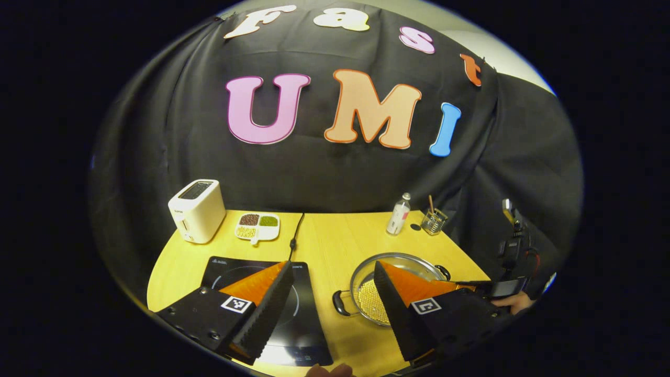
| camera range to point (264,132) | 19 inches |
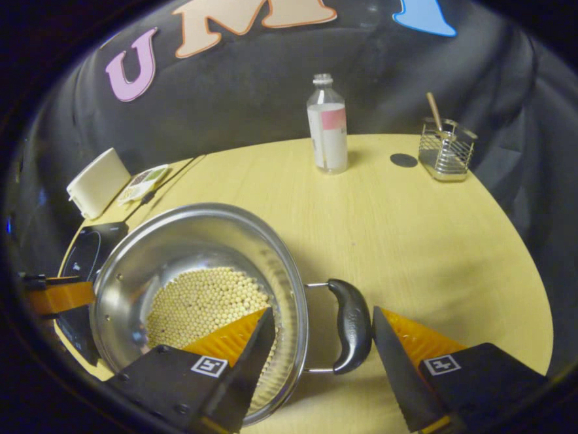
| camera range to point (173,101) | 16 inches |
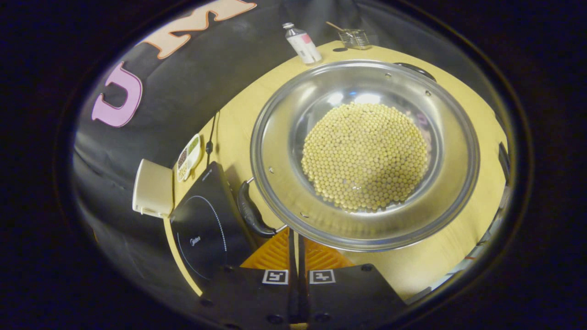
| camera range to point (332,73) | 7 inches |
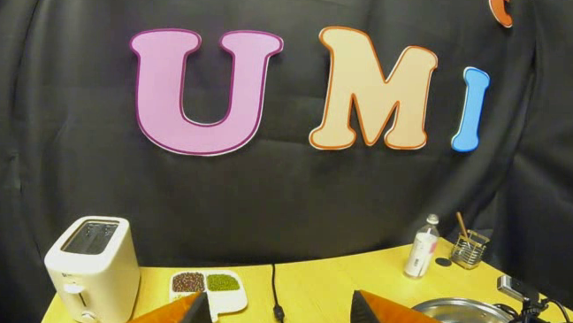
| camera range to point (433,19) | 24 inches |
